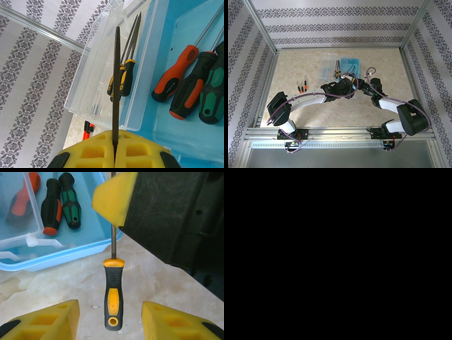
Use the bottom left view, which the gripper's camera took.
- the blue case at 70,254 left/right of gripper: left
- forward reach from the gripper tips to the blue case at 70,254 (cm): 7.4
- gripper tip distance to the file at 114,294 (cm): 1.0
